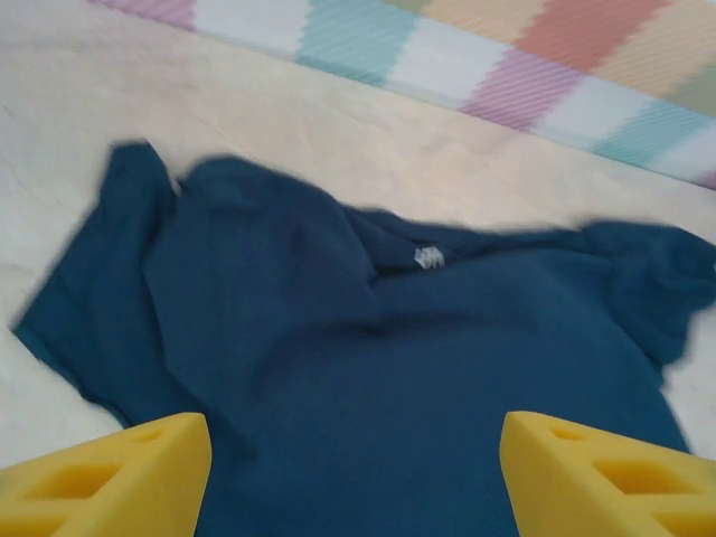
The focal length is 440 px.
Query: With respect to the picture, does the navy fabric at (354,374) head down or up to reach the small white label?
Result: up
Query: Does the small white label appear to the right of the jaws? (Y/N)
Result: Y
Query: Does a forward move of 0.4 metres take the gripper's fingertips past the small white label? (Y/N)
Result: Y
